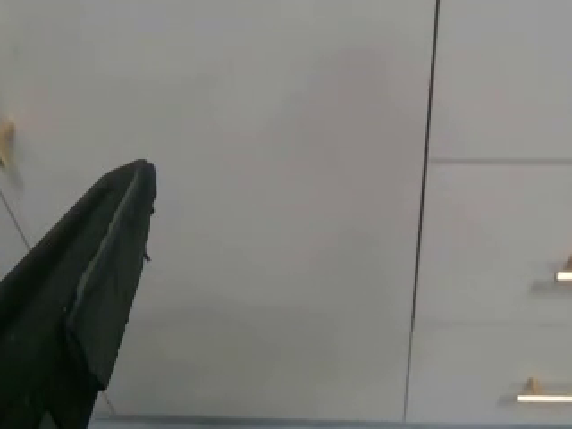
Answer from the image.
Operator: Depth of the spot at <254, 306> from the viewer?
Robot: 61.2 cm
Operator: Can you tell me which is farther away, the spot at <311, 254> or the spot at <211, 109>?
Robot: The spot at <311, 254>
Operator: how far away is the spot at <408, 285> from the camera in this shot
Robot: 56.5 cm
Operator: The spot at <231, 356> is how far from the camera?
Robot: 67.7 cm
